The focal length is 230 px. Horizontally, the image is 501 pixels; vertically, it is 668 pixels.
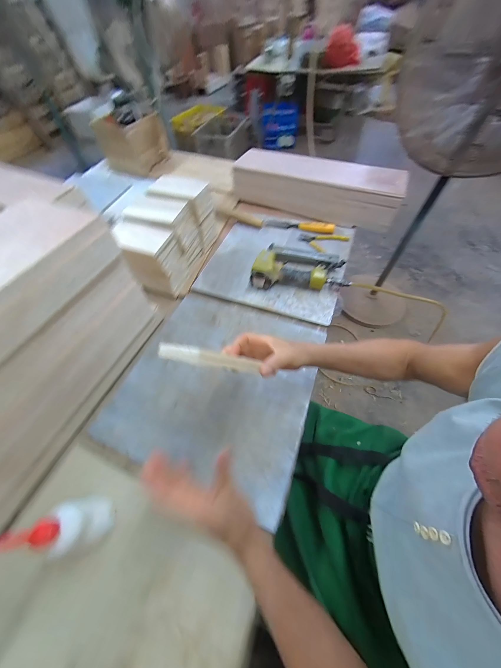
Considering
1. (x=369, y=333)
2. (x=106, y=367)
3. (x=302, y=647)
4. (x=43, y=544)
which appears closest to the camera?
(x=302, y=647)

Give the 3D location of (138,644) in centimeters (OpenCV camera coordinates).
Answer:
(-15.3, 42.3, 30.8)

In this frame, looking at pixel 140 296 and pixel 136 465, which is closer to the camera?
pixel 136 465

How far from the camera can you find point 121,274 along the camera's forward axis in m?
0.426

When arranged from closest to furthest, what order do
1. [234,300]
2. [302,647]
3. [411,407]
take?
[302,647] < [234,300] < [411,407]

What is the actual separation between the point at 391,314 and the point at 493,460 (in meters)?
1.334

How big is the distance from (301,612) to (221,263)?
69.2cm

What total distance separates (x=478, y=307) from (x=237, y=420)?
67.07 inches

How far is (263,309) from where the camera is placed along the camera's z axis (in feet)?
1.979

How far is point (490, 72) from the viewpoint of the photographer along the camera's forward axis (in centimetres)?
65.3

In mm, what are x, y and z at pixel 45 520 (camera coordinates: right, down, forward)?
(-265, 241, 292)

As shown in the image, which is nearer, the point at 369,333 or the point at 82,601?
the point at 82,601

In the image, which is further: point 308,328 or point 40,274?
point 308,328

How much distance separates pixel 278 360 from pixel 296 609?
272 millimetres

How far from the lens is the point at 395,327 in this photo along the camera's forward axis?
4.328ft

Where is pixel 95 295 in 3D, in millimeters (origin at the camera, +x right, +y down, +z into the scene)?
(-273, -67, 397)

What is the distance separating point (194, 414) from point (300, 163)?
0.895 m

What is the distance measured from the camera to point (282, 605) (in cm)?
24.2

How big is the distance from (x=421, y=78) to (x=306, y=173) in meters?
0.367

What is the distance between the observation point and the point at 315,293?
0.614 m

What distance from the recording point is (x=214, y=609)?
1.108 feet

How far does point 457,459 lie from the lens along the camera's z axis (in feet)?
0.661

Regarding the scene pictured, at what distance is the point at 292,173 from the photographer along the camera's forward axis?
86.2 centimetres
